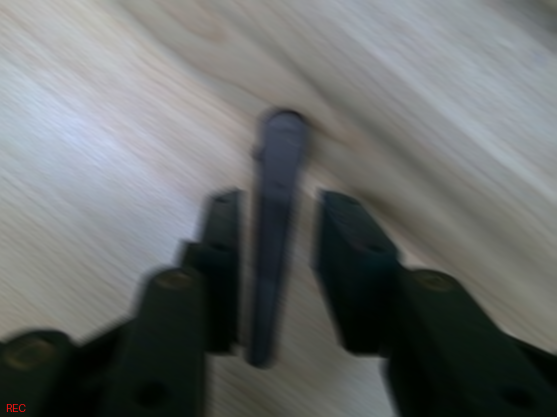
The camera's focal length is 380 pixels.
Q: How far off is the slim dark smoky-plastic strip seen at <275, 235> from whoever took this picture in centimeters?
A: 10.0
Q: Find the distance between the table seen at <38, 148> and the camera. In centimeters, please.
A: 11.1
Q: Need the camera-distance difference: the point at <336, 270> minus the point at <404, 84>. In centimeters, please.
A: -2.6
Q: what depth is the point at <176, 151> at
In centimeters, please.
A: 11.2
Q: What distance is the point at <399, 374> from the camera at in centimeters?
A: 6.9
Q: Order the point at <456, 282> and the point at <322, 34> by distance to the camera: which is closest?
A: point at <456, 282>
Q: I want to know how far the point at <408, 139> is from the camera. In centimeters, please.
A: 11.2
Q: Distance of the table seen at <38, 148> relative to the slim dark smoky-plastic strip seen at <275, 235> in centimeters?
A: 7.9
